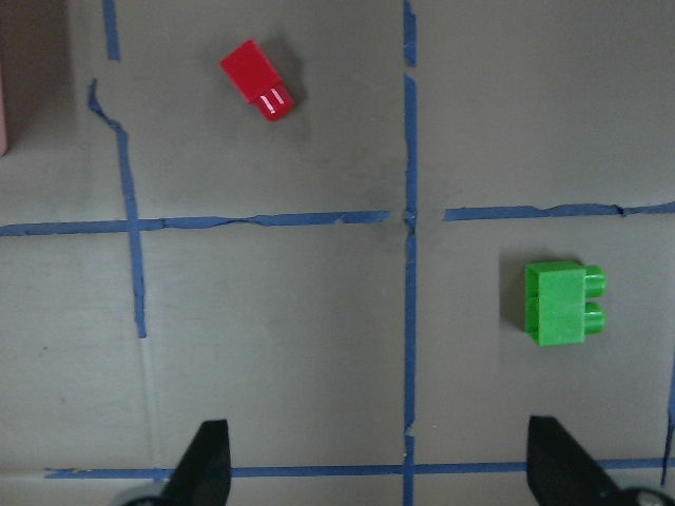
### In the wrist-mounted camera's picture, how far above or below the tool's aim does the green block at x=559, y=287 appear (cm)?
0.5 cm up.

### The green block at x=559, y=287 sits on which side of the fingers, left or right?
A) right
B) left
A)

### How far past the fingertips, in the pointing direction, is the green block at x=559, y=287?
A) 23.4 cm
B) 11.6 cm
C) 47.0 cm
A)

